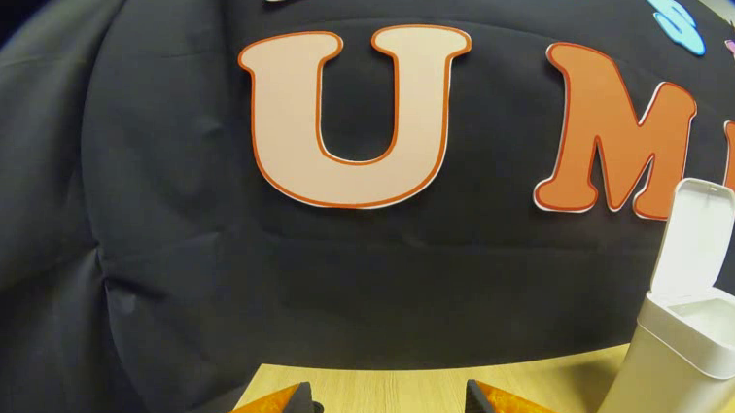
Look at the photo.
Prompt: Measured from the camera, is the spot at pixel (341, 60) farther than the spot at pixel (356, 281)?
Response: no

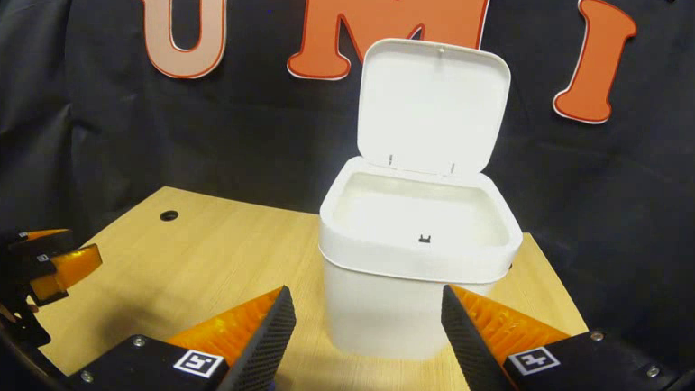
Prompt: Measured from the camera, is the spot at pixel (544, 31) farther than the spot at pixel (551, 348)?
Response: yes

